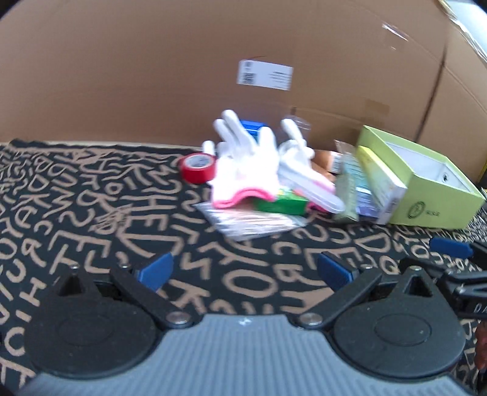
<question>Could a parallel gripper set to 10 cm close around the red tape roll?</question>
<answer>yes</answer>
<question>What's the 3D distance the lime-green box located at (440, 197) to the green packet located at (288, 202) (cm)?</question>
<answer>Approximately 25.1 cm.</answer>
<question>Depth to the green packet located at (288, 202), please. (in cm)</question>
<answer>It's 24.6 cm away.</answer>
